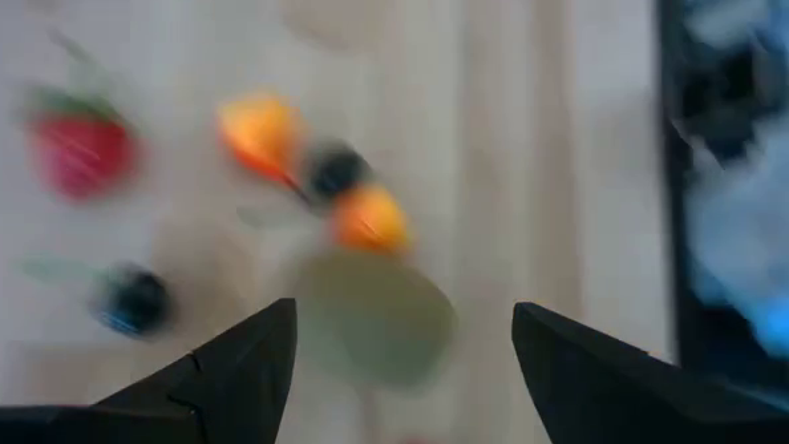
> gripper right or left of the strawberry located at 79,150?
Right.
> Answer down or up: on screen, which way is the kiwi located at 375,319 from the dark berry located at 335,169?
Down.
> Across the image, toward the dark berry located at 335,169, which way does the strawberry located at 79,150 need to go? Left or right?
Right.
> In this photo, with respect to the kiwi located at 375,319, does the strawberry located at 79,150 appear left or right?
Left.
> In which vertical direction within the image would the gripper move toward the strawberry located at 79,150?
Up.
